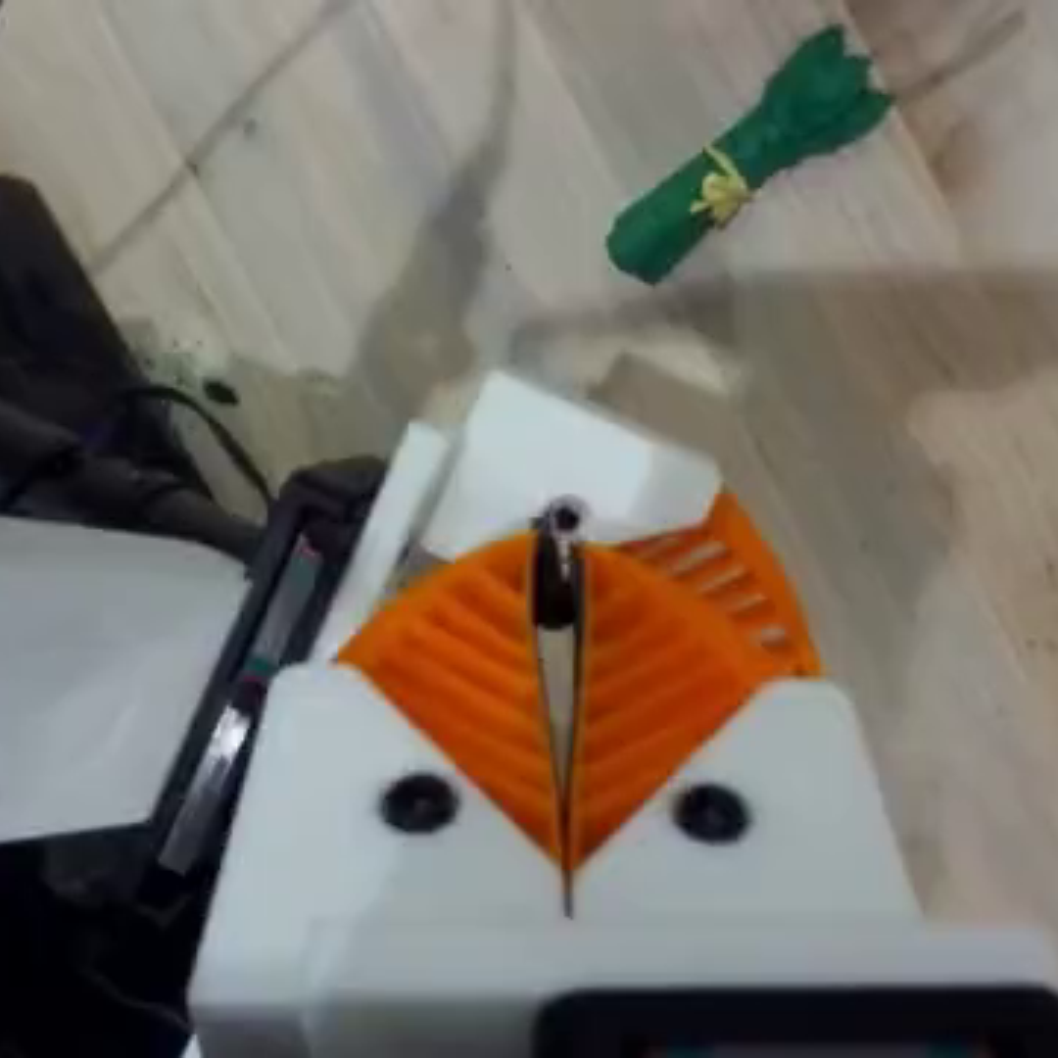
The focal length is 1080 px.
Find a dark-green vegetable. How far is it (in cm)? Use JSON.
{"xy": [745, 154], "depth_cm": 34.5}
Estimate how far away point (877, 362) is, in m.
0.367
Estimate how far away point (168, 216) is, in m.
0.406
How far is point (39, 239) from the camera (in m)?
0.409
